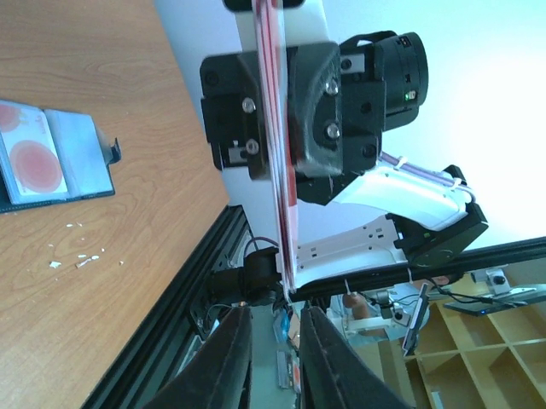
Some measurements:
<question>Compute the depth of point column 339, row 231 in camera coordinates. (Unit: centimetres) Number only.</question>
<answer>88.9</answer>
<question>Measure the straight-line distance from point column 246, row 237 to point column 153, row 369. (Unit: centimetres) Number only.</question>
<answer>47.8</answer>
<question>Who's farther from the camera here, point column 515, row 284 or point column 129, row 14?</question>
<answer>point column 515, row 284</answer>
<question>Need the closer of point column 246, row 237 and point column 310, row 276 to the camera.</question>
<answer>point column 310, row 276</answer>
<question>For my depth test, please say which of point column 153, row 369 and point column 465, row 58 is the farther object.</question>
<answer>point column 465, row 58</answer>
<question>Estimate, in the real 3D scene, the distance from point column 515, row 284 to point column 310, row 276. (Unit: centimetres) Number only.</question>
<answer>64.1</answer>
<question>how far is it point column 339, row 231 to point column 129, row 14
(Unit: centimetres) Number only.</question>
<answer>66.6</answer>
